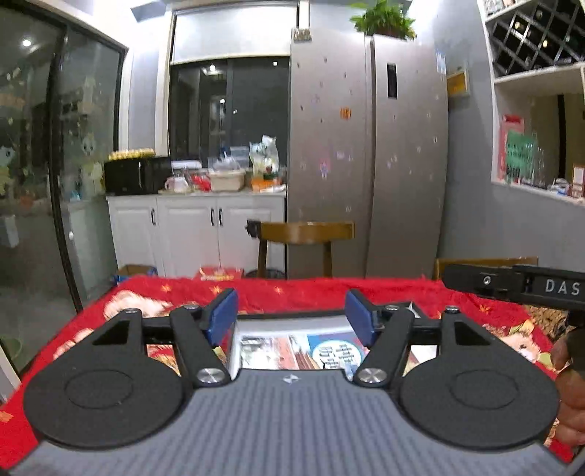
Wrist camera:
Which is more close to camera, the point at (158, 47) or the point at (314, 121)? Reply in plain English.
Of the point at (314, 121) and the point at (158, 47), the one nearer the lens is the point at (314, 121).
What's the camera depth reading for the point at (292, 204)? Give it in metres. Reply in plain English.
Relative to the camera, the point at (292, 204) sits at a depth of 1.45 meters.
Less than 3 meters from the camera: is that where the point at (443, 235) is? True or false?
true
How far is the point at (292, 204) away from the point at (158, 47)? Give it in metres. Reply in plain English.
In the real scene, the point at (292, 204) and the point at (158, 47) are separated by 1.92 meters, point to point.
